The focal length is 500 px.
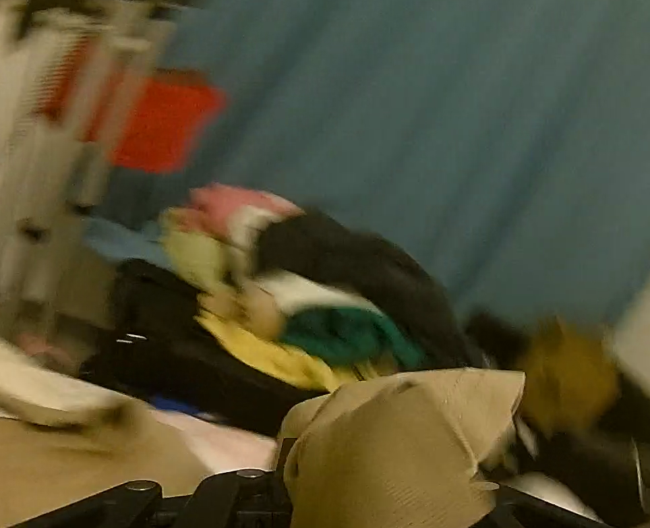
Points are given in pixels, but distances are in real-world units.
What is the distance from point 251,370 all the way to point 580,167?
1.206 m

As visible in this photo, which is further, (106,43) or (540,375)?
(540,375)

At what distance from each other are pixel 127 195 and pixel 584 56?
1.366 metres

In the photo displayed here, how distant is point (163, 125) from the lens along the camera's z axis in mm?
859

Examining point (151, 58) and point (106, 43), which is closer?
point (106, 43)

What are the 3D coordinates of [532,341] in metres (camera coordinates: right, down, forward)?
(0.676, 0.237, 1.534)

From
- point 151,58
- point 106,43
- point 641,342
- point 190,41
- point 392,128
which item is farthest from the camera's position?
point 641,342

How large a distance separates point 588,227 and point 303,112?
991mm

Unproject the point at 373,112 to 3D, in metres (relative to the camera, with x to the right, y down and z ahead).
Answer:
(0.127, -0.397, 1.279)

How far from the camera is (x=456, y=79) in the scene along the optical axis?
127.9 cm

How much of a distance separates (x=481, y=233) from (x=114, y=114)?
3.461 ft

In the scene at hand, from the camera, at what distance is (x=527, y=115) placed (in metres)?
1.342

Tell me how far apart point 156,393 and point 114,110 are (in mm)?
511

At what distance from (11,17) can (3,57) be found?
11.3 cm

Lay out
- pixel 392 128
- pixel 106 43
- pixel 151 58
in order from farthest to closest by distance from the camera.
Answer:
pixel 392 128, pixel 151 58, pixel 106 43

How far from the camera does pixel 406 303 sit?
3.255 ft

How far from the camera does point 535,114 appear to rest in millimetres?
1345

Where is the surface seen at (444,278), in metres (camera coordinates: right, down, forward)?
(0.352, 0.040, 1.473)

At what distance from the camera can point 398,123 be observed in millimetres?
1300

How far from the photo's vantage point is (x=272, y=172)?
1.288 m

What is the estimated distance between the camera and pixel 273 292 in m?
0.930

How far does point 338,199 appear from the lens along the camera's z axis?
4.412 feet

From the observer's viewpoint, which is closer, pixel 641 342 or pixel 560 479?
pixel 560 479
